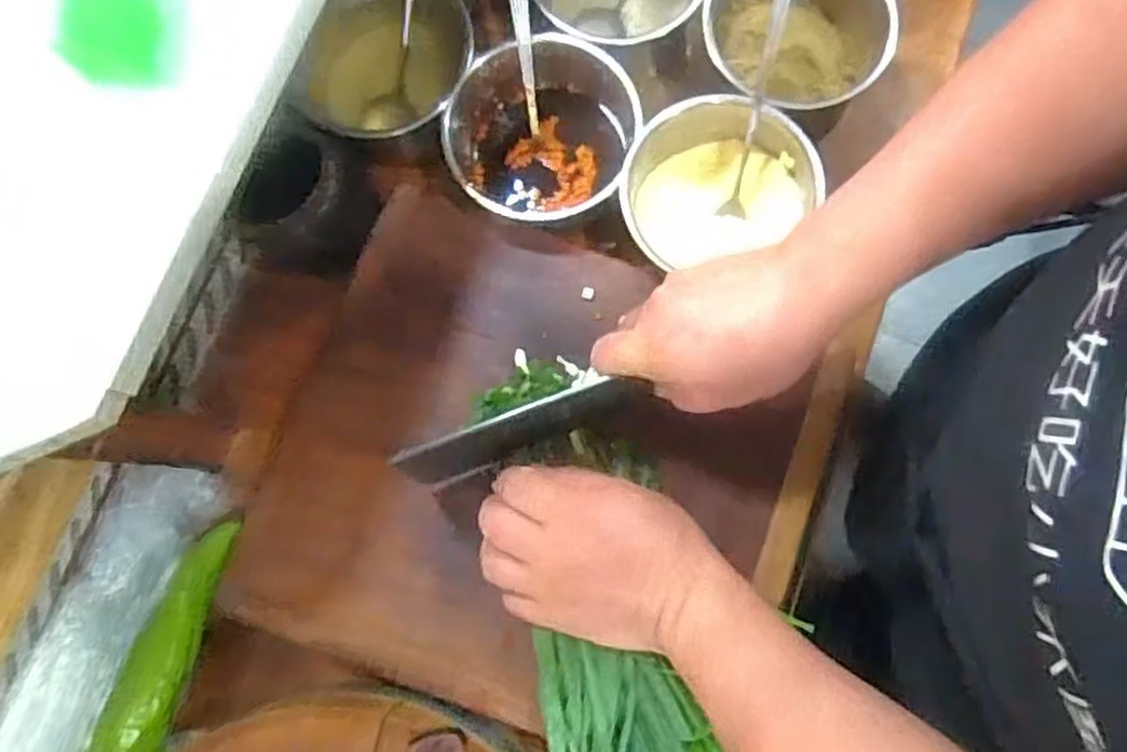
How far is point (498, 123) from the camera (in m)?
0.547
